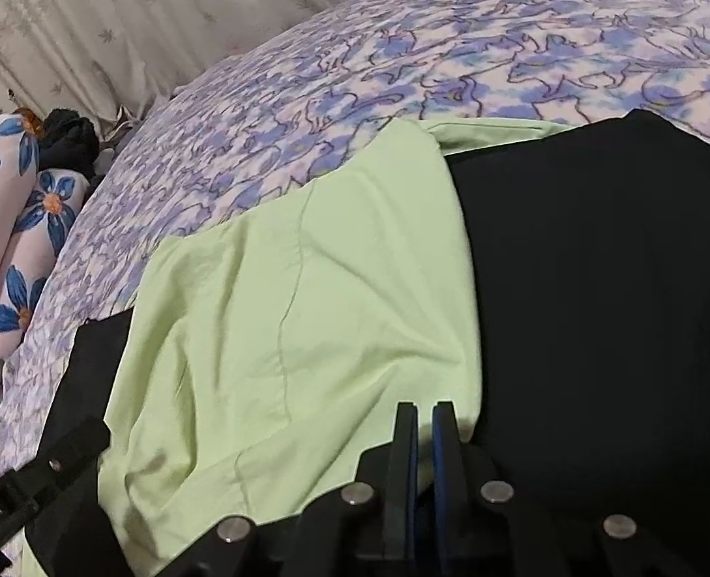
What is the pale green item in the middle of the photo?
It is a piece of fabric that looks like a garment.
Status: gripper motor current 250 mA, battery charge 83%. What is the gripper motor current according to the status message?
The gripper motor current is 250 mA.
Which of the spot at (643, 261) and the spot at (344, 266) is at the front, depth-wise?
spot at (643, 261)
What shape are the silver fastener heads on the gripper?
The fastener heads are round.
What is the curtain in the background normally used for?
A curtain is normally used to cover a window or block light and give privacy.
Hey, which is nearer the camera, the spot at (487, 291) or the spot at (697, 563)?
spot at (697, 563)
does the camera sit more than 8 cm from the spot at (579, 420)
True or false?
True.
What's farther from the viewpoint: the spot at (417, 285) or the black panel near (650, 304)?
spot at (417, 285)
